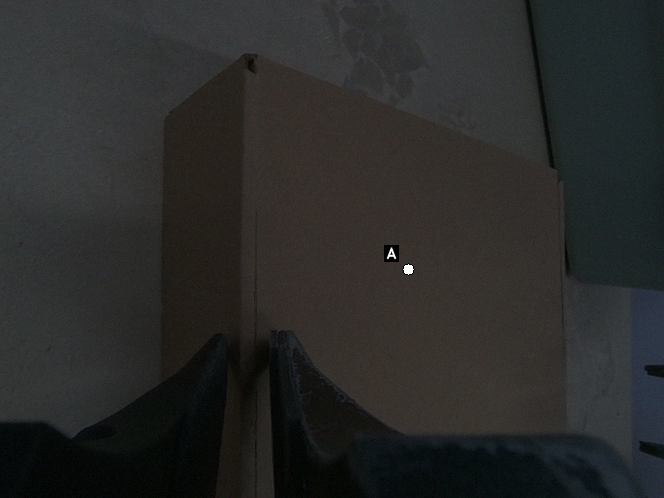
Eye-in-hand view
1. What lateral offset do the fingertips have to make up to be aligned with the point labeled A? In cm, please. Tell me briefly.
Looks like 6.4 centimetres right.
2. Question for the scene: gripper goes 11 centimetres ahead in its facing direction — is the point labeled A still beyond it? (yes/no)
no
